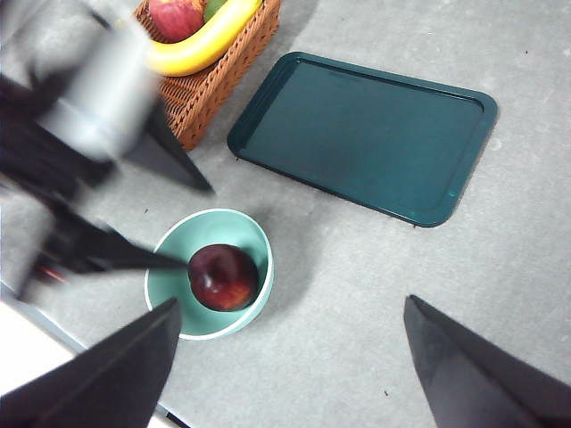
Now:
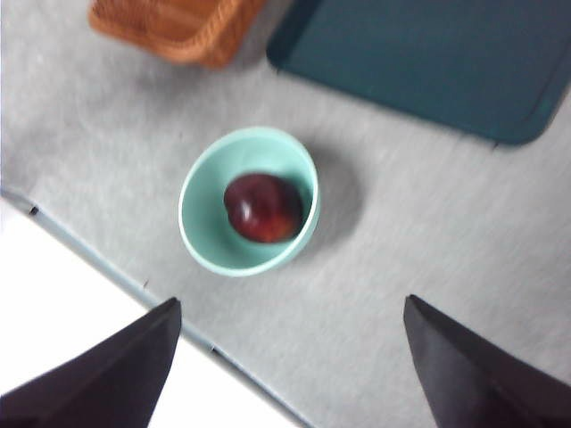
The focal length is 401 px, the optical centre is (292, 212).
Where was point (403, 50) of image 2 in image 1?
[341, 146]
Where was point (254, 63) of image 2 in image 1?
[217, 150]
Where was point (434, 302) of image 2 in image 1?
[371, 361]
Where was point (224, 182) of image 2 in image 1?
[188, 253]
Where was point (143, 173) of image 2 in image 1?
hidden
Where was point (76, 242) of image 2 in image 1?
[35, 313]
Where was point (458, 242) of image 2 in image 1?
[389, 306]
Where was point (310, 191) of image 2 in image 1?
[265, 262]
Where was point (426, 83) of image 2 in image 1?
[360, 173]
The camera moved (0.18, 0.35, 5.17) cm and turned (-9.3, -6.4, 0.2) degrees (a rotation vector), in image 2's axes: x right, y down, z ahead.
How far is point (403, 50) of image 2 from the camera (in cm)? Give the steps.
Same point in image 1: (341, 146)
Lens distortion: small
With the camera's turn undone = (341, 146) rotated by (9.3, 6.4, -0.2) degrees = (390, 74)
Disparity in y = 74 − 50 = 24 px
Pixels from centre = 74 − 212 = -138 px
Depth = (focal length × move down − pixels from centre × move ahead) / disparity = (401 × 0.35 − (-138) × 5.17) / 24 = (140.35 − (-713.46)) / 24 = 853.81 / 24 = 35.6 cm
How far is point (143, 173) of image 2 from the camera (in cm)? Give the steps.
Same point in image 1: hidden, so can't triangulate
Depth ≈ 43.1 cm
